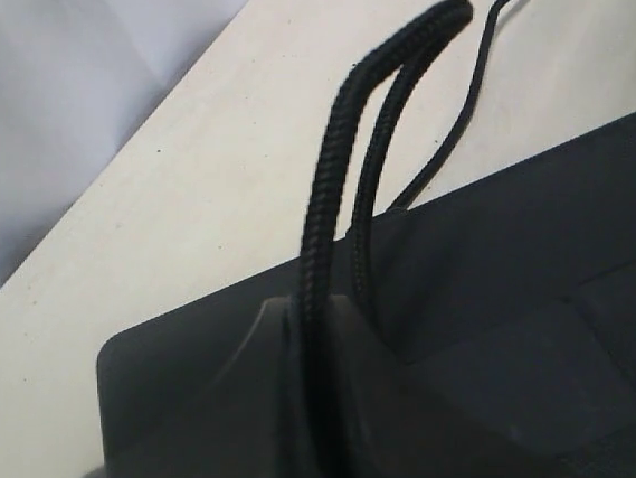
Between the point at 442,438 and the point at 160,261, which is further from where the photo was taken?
the point at 160,261

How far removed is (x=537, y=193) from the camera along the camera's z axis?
0.224 metres

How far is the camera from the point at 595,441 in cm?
17.7

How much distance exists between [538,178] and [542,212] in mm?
17

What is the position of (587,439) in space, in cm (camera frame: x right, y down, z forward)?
(8.4, 6.2, 17.7)

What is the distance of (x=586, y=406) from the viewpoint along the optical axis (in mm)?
182

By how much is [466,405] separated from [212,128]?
270 millimetres

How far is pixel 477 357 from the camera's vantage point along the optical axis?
7.76 inches

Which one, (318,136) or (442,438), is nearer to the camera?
(442,438)

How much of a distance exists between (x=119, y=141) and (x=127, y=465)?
0.383 metres

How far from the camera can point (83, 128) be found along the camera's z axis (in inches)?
14.82

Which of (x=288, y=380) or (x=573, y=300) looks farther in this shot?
(x=573, y=300)

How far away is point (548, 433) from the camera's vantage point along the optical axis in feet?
0.594

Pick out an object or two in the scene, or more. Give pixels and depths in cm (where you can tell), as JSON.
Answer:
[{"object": "case", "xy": [511, 310], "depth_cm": 20.2}, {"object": "black cord", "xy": [325, 186]}]

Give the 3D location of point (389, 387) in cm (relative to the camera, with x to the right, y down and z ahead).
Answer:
(1.0, 2.1, 7.9)

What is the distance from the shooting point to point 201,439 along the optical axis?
66mm

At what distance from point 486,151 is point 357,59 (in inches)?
4.90

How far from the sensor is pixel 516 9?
371 mm
